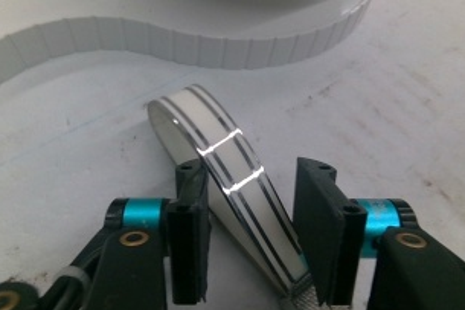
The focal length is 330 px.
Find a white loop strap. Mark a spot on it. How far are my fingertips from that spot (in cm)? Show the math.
Where the fingertips would meet: pixel (251, 205), depth ≈ 11.4 cm
White loop strap: pixel (198, 133), depth ≈ 9.5 cm
Forward = object depth - fingertip depth = 9.5 - 11.4 = -1.9 cm
Right of the fingertips ≈ -1.6 cm
Down from the fingertips ≈ -2.2 cm
Total distance = sqrt(forward^2 + right^2 + down^2) = sqrt((-1.9)^2 + (-1.6)^2 + (-2.2)^2) = 3.3 cm
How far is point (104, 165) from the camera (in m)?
0.116
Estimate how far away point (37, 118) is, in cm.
12.1
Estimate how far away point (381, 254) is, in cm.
6.9
